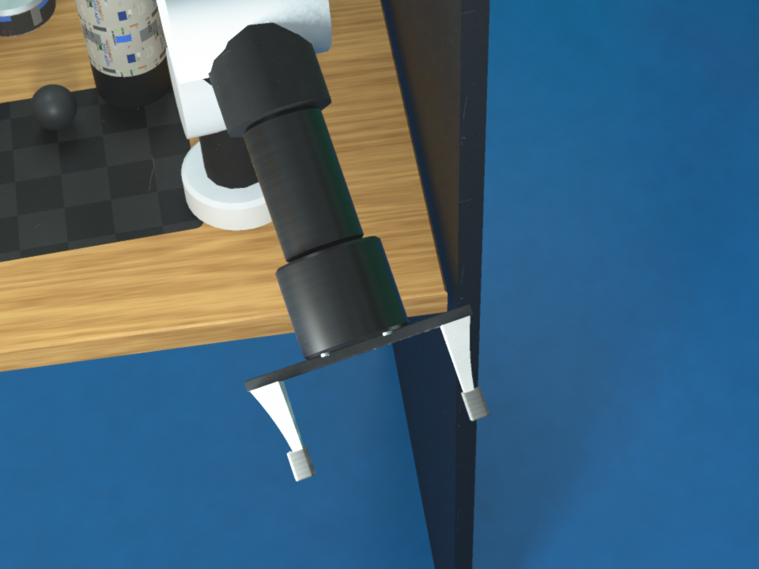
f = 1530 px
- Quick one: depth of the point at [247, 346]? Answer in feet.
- about 7.1 feet
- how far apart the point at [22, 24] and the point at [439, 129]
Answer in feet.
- about 1.6 feet
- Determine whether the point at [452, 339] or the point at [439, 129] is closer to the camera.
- the point at [452, 339]
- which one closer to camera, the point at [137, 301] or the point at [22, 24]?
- the point at [137, 301]
